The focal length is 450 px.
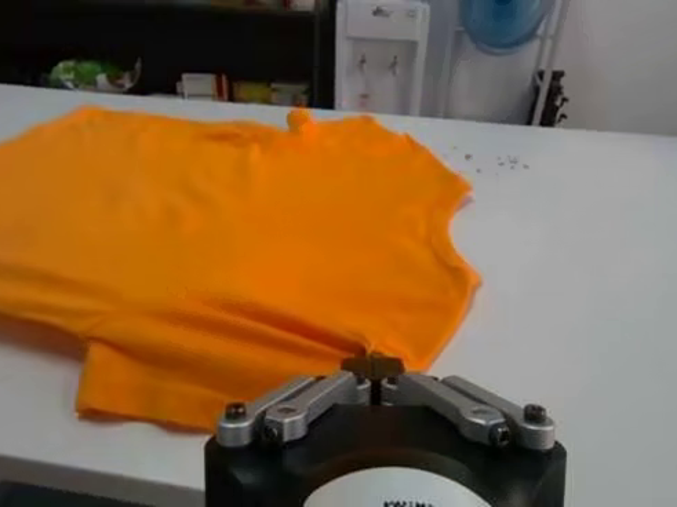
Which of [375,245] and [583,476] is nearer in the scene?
[583,476]

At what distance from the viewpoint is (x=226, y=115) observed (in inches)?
26.15

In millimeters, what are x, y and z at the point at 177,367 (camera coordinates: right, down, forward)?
(-93, 66, 262)

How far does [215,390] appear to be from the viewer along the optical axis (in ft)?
0.825

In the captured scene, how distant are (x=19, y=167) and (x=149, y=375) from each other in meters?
0.370

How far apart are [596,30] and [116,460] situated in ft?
6.591

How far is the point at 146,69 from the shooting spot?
6.396 feet

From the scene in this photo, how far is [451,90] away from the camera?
1792 millimetres

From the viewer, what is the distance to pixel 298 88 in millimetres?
1832

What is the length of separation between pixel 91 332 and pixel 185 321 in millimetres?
55

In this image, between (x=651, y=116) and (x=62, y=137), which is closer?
(x=62, y=137)

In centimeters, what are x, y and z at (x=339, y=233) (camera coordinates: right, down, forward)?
(0.1, -1.7, 39.2)

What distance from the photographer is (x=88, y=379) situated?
25.0 centimetres

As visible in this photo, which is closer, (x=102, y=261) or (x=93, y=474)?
(x=93, y=474)

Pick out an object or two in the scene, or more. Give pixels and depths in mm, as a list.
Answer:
- hem (317,345): 278 mm

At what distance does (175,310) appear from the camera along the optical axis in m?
0.297

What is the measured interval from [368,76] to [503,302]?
4.489 feet

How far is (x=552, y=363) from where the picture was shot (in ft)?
0.890
